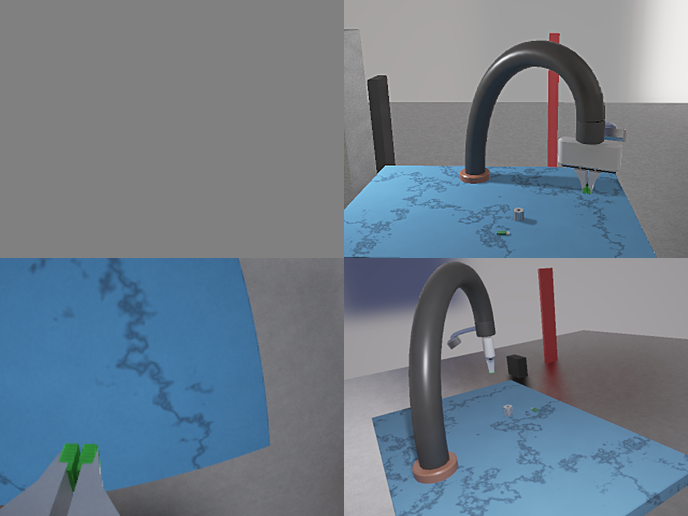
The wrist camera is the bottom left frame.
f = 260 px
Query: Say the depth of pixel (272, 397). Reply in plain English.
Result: Close to 114 cm.
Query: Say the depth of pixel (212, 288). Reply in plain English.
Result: Close to 18 cm.
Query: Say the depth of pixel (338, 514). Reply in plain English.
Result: Close to 193 cm.
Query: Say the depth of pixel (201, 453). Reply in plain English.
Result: Close to 26 cm.
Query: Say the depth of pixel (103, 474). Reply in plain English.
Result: Close to 26 cm.
